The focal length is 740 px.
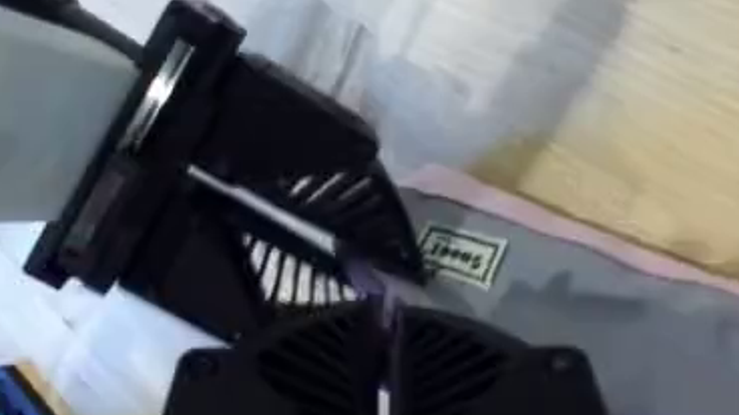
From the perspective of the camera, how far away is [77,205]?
23.2 centimetres

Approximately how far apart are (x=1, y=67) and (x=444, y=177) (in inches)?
8.07

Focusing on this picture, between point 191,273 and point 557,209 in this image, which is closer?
point 191,273

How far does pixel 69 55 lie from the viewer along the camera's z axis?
199 mm

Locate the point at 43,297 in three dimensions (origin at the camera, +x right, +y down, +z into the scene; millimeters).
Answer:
(-231, 64, 520)

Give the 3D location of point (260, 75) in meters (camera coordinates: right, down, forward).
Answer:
(-0.035, -0.042, 0.236)

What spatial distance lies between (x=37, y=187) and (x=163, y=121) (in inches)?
1.63

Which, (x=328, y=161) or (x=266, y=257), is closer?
(x=328, y=161)

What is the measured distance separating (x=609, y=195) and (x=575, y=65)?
0.060 metres

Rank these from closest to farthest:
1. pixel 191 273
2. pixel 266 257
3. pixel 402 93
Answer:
pixel 191 273 < pixel 266 257 < pixel 402 93

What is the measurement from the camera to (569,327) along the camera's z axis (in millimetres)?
254

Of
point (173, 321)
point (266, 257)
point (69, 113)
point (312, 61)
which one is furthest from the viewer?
point (173, 321)

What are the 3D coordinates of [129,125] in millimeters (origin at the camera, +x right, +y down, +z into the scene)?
(-73, -25, 227)

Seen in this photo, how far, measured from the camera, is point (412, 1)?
14.63 inches

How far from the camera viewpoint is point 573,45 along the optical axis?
0.328m

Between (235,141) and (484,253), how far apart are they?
0.105 m

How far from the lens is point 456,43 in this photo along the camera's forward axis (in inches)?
14.08

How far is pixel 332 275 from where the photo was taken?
281mm

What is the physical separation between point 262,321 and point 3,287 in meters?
0.371

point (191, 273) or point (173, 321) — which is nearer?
point (191, 273)

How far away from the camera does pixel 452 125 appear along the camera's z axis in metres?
0.357

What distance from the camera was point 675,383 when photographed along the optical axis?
228 millimetres

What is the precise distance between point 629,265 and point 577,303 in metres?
0.027
